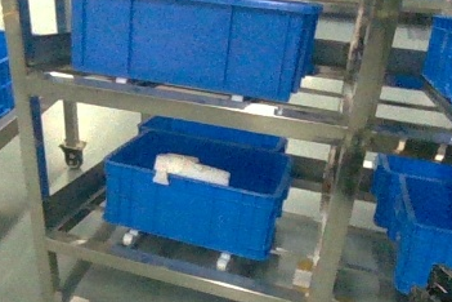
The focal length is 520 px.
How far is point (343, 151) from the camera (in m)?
0.89
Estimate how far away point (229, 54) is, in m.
0.95
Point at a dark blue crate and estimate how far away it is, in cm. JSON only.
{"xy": [222, 218], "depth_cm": 118.8}
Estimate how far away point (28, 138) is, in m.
1.12
